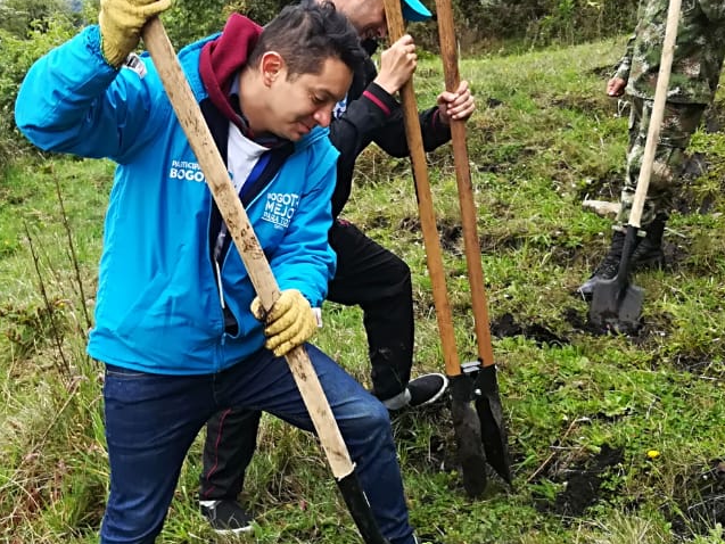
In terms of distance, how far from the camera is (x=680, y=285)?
4131 millimetres

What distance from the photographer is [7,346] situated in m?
4.48

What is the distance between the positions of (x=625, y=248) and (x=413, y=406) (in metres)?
1.38

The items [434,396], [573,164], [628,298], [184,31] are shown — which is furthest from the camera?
[184,31]

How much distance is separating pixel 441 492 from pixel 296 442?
2.08 ft

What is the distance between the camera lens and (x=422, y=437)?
3.20m

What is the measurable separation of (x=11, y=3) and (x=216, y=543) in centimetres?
3232

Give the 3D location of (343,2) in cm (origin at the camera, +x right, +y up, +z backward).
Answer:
(-7, 96, -292)

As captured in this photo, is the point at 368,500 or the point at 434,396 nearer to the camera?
the point at 368,500

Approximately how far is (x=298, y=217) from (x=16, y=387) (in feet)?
8.70

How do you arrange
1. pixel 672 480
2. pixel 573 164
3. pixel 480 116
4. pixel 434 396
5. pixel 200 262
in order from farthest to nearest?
pixel 480 116, pixel 573 164, pixel 434 396, pixel 672 480, pixel 200 262

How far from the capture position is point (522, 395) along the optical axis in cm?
333

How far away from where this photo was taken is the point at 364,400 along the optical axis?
2.15m

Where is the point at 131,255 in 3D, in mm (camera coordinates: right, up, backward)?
(-584, 40, -1982)

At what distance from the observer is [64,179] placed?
967cm

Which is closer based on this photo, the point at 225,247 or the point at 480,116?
the point at 225,247

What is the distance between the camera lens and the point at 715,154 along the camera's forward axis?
5.43 m

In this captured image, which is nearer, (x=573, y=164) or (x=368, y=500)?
(x=368, y=500)

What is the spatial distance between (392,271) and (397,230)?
2307 millimetres

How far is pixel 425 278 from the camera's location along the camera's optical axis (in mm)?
4604

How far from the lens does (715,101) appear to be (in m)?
6.37

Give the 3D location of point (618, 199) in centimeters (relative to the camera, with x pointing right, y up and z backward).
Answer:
(170, 47, -542)

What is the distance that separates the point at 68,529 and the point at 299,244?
5.24 ft
